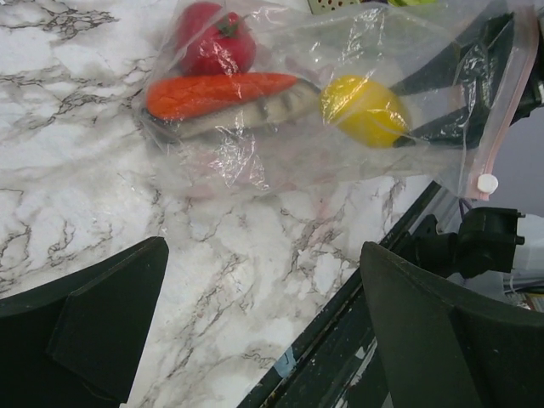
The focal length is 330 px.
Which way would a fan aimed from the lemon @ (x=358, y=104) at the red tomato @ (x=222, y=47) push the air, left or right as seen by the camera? left
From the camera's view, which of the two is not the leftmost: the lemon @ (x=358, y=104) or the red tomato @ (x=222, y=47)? the lemon
